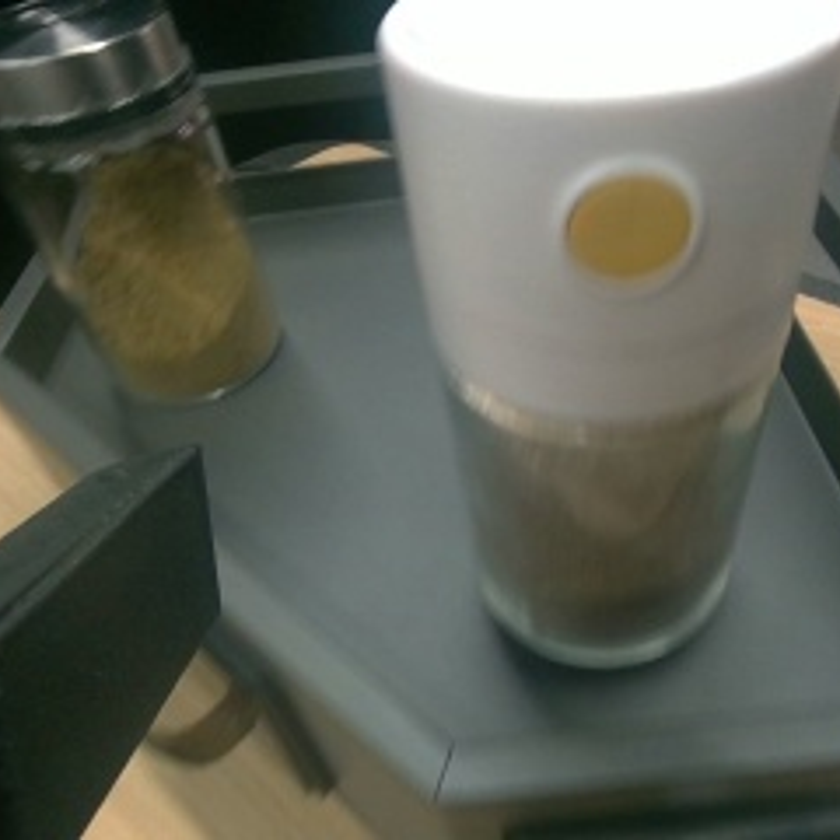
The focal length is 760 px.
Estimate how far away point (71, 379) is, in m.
0.240
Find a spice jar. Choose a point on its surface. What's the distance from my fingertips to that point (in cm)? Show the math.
Where the fingertips would meet: at (566, 464), depth ≈ 11.2 cm
Spice jar: at (71, 71), depth ≈ 16.1 cm
Forward = object depth − fingertip depth = 16.1 − 11.2 = 4.9 cm
Right of the fingertips ≈ -10.2 cm
Down from the fingertips ≈ -8.1 cm
Distance = √(forward² + right² + down²) = √(4.9² + (-10.2)² + (-8.1)²) = 13.9 cm
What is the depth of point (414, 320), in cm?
26.1
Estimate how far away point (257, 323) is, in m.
0.234
